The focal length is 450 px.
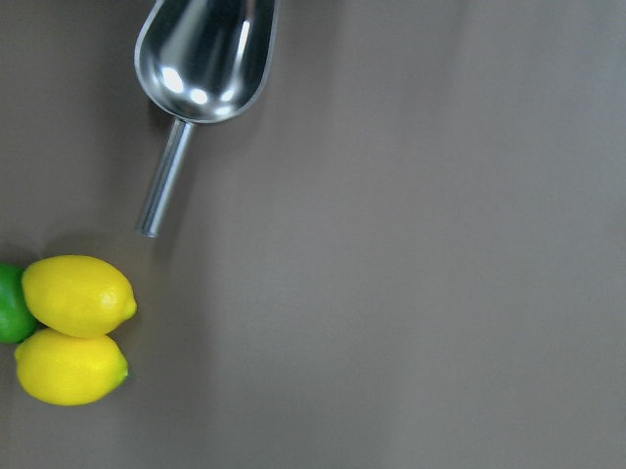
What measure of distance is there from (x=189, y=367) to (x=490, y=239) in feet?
1.030

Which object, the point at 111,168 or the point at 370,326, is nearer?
the point at 111,168

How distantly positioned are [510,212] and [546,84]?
4.61 inches

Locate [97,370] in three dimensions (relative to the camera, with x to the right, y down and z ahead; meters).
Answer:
(-0.182, 0.116, 0.379)

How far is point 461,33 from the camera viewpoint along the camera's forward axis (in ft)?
1.272

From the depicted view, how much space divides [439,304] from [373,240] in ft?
0.303

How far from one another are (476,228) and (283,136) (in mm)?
199

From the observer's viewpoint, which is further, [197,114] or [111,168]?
[111,168]

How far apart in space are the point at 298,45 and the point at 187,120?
0.384ft

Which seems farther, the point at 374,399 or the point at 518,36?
the point at 374,399

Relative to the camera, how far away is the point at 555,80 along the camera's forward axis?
399mm

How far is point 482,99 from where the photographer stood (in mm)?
400

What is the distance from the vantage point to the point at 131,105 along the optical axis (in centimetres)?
38.5

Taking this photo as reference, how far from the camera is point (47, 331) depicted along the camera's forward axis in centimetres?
37.8

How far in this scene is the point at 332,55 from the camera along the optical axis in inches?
15.20

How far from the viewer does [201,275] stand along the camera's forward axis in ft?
1.381

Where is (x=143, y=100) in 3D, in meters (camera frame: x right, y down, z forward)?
(-0.145, -0.113, 0.385)

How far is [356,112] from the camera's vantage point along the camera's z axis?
0.397 meters

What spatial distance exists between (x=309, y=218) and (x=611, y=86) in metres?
0.295

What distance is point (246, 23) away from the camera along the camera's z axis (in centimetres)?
36.1

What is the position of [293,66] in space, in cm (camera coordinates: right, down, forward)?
(-1.7, -14.2, 38.7)

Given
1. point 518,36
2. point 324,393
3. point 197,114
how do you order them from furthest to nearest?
point 324,393 > point 518,36 > point 197,114

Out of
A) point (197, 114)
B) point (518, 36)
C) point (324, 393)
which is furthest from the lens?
point (324, 393)
